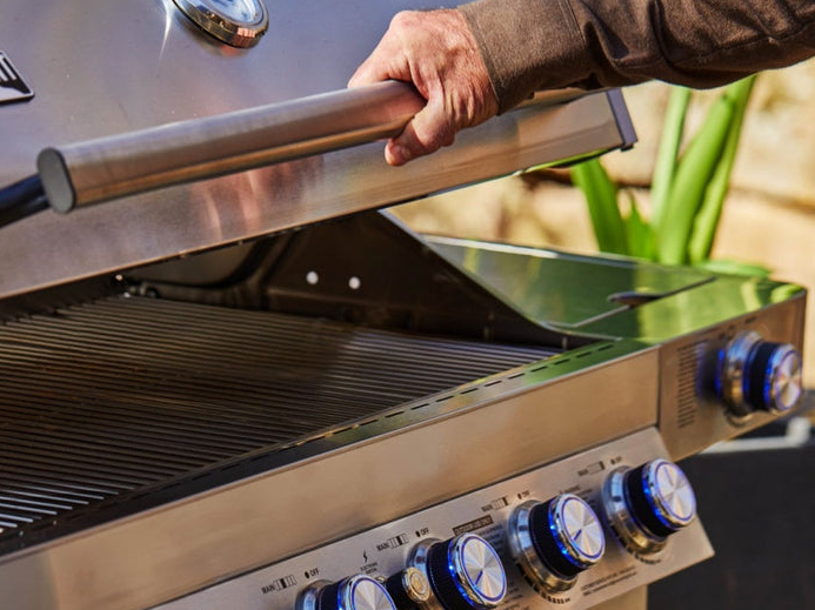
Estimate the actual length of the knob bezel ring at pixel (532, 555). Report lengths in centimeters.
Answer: 7 cm.
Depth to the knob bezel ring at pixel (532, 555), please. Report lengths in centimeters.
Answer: 167 cm.
